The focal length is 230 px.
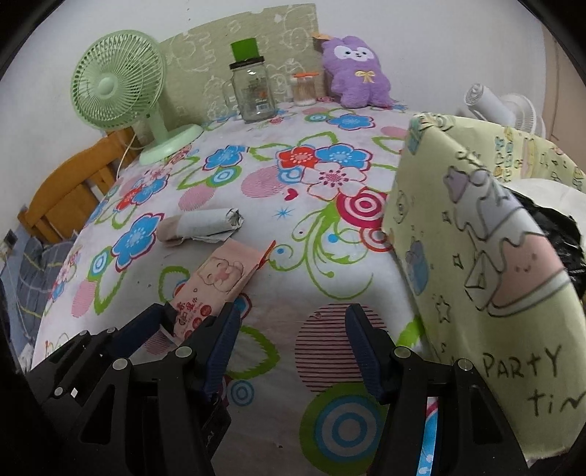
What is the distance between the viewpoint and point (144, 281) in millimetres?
180

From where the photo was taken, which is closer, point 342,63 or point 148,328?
point 148,328

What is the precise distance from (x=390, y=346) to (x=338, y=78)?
1.633 feet

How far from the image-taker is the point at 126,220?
264 mm

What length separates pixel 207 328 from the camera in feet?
0.299

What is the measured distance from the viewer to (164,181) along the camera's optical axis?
0.311m

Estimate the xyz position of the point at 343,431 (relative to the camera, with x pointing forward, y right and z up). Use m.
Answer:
(0.088, 0.028, -0.095)

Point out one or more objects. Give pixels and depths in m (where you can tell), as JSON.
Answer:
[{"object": "yellow fabric bin", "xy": [458, 227], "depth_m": 0.068}, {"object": "pack", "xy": [216, 282], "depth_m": 0.153}, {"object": "black bag", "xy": [553, 227]}]

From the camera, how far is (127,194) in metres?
0.325

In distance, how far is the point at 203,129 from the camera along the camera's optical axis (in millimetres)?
454

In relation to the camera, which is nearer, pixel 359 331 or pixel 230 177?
pixel 359 331

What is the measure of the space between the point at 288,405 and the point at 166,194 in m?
0.298

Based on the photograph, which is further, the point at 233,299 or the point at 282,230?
the point at 282,230

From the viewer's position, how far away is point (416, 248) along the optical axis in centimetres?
10.8

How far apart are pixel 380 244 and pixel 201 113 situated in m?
0.579

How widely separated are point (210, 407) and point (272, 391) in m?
0.053

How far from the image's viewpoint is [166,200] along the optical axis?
0.871 feet

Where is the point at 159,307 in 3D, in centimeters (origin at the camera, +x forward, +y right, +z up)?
(14.2, -9.6, -4.1)
